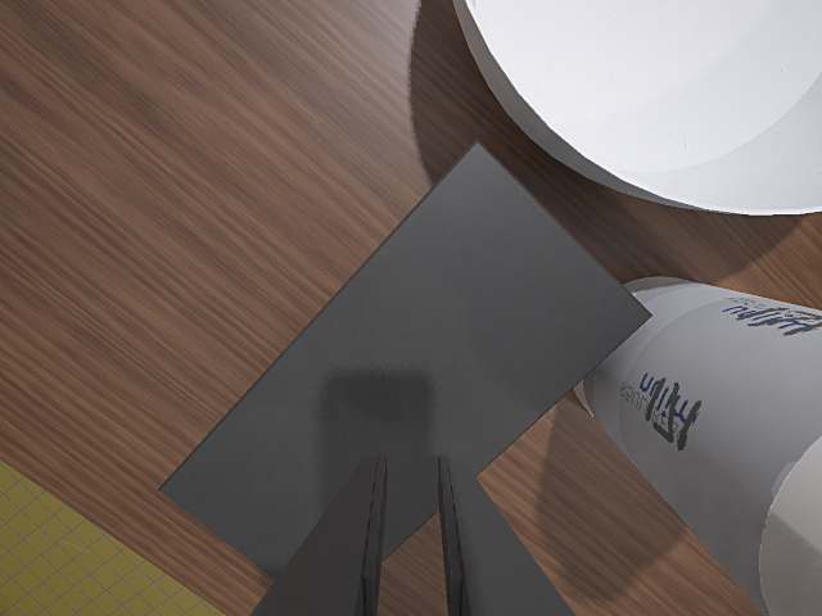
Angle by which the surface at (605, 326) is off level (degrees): 0 deg
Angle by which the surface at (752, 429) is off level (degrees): 90 deg
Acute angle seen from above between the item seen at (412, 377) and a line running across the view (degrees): 47 deg
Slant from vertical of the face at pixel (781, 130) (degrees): 23 deg
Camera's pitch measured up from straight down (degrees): 12 deg
